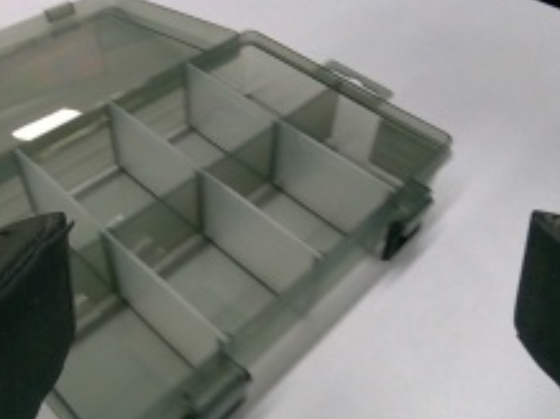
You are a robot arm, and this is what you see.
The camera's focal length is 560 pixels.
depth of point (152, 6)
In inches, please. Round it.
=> roughly 14 inches
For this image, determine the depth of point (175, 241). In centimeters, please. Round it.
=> roughly 24 centimeters
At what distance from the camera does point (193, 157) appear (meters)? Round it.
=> roughly 0.29 meters
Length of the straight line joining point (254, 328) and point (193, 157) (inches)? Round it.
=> roughly 5 inches
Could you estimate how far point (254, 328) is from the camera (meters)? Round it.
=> roughly 0.19 meters
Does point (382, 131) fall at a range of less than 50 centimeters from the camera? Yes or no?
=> yes
